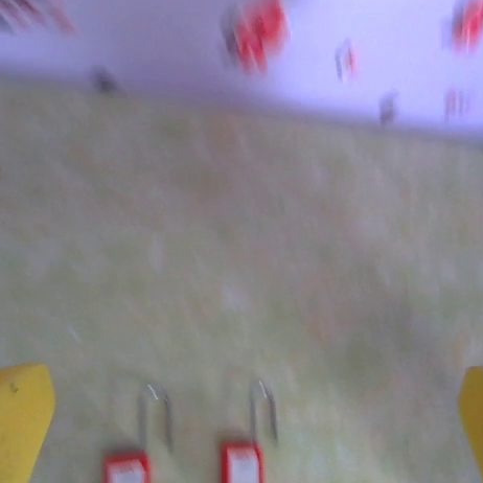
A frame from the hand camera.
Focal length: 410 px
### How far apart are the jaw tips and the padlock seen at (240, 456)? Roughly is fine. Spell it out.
Thirty-five centimetres.

